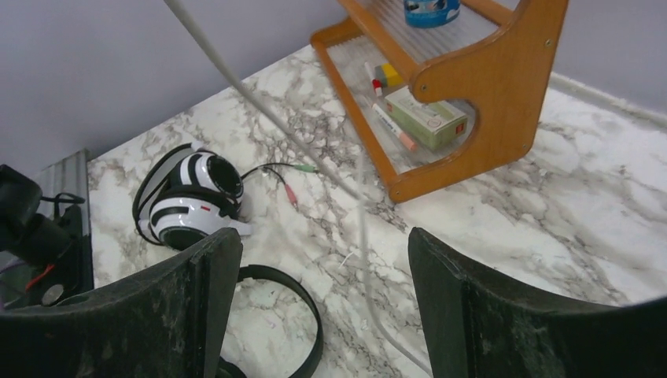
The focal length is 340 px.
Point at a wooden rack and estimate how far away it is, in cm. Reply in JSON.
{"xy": [487, 70], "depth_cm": 32.7}
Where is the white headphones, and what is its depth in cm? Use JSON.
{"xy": [186, 205], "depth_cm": 39.1}
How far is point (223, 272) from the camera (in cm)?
12.6
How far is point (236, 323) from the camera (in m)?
0.38
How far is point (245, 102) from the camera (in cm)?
69.3
